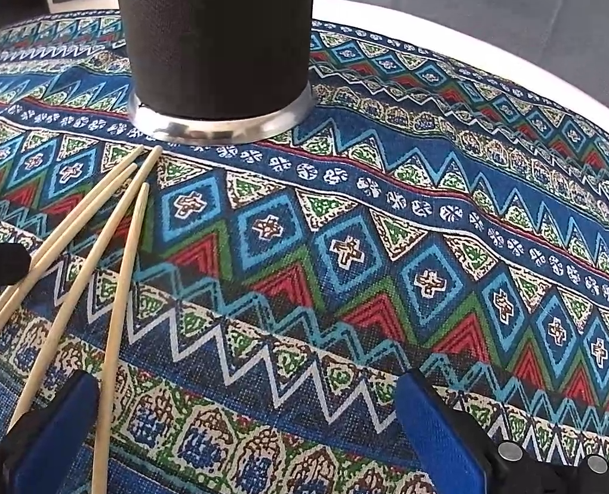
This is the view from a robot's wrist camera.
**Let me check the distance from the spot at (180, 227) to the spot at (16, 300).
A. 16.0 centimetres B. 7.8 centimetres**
B

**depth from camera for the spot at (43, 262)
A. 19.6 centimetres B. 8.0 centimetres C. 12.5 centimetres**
C

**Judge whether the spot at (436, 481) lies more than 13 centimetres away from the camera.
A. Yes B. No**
B

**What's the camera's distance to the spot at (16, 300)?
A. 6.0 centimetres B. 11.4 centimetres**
B

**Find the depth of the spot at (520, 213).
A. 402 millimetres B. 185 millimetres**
B

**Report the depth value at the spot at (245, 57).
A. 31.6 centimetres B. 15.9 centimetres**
B

